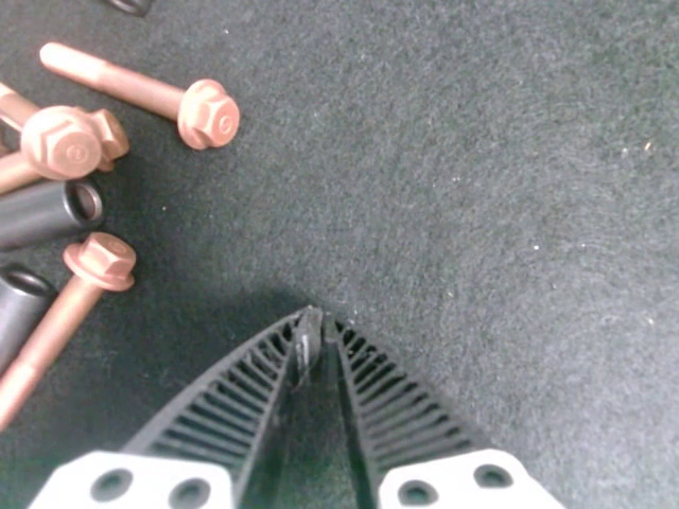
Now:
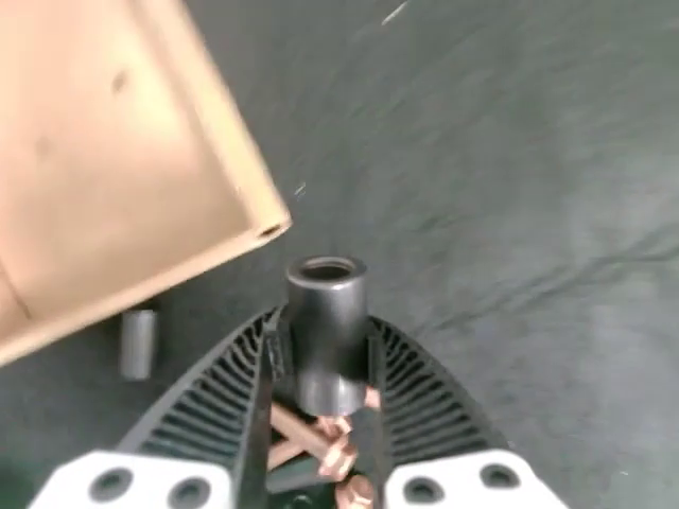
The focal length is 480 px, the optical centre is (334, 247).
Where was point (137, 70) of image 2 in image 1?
out of view
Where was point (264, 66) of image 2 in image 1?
out of view
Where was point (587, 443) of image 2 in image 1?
[463, 212]
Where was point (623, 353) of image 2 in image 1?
[515, 61]
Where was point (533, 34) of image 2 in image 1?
out of view
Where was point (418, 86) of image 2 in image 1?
out of view
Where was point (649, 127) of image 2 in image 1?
out of view
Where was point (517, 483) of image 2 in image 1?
on the gripper
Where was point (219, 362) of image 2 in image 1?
on the gripper
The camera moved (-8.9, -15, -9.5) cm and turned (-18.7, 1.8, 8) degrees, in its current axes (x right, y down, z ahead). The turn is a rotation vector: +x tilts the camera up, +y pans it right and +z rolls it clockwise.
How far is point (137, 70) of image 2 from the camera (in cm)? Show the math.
Match in image 1: out of view, so can't triangulate
Estimated depth: about 20.4 cm
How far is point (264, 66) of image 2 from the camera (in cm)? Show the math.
Match in image 1: out of view, so can't triangulate
Estimated depth: about 20.3 cm
